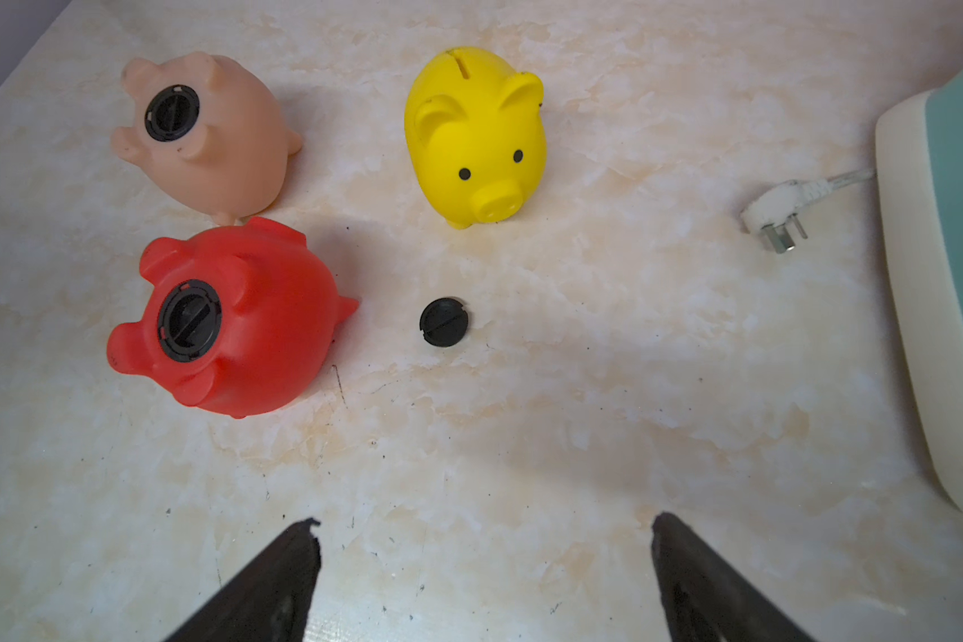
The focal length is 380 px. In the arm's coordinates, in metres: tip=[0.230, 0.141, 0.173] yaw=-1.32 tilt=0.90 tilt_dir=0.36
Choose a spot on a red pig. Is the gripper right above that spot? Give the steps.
Red pig: pixel (289, 333)
Going straight down, the gripper lands at: (520, 523)
Gap right in the image: about -0.130 m
Gap up in the image: about 0.094 m
Image right, in the arm's axes = (cos(yaw), sin(yaw)) = (cos(-1.32), sin(-1.32)) = (0.248, -0.969)
Image up, in the arm's axes = (-sin(yaw), cos(yaw)) = (0.969, 0.248)
Move = gap right * image right + gap up * image up = -0.130 * (0.248, -0.969) + 0.094 * (0.969, 0.248) = (0.059, 0.149) m
New position = tip + move = (0.230, 0.141) + (0.059, 0.149) = (0.289, 0.290) m
Distance to move = sqrt(0.059^2 + 0.149^2) = 0.160 m
Lined up (within 0.02 m)? 0.160 >= 0.02, so no
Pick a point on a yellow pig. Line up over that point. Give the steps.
Yellow pig: pixel (477, 116)
Going straight down, the gripper lands at: (520, 523)
Gap right in the image: about -0.013 m
Gap up in the image: about 0.211 m
Image right, in the arm's axes = (cos(yaw), sin(yaw)) = (cos(-1.32), sin(-1.32)) = (0.248, -0.969)
Image up, in the arm's axes = (-sin(yaw), cos(yaw)) = (0.969, 0.248)
Move = gap right * image right + gap up * image up = -0.013 * (0.248, -0.969) + 0.211 * (0.969, 0.248) = (0.201, 0.065) m
New position = tip + move = (0.230, 0.141) + (0.201, 0.065) = (0.431, 0.206) m
Distance to move = sqrt(0.201^2 + 0.065^2) = 0.211 m
Lined up before moving (within 0.02 m)? 0.211 >= 0.02, so no
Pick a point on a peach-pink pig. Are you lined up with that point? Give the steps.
Peach-pink pig: pixel (230, 169)
Going straight down, the gripper lands at: (520, 523)
Gap right in the image: about -0.206 m
Gap up in the image: about 0.223 m
Image right, in the arm's axes = (cos(yaw), sin(yaw)) = (cos(-1.32), sin(-1.32)) = (0.248, -0.969)
Image up, in the arm's axes = (-sin(yaw), cos(yaw)) = (0.969, 0.248)
Move = gap right * image right + gap up * image up = -0.206 * (0.248, -0.969) + 0.223 * (0.969, 0.248) = (0.165, 0.255) m
New position = tip + move = (0.230, 0.141) + (0.165, 0.255) = (0.395, 0.396) m
Distance to move = sqrt(0.165^2 + 0.255^2) = 0.304 m
Lined up (within 0.02 m)? 0.304 >= 0.02, so no
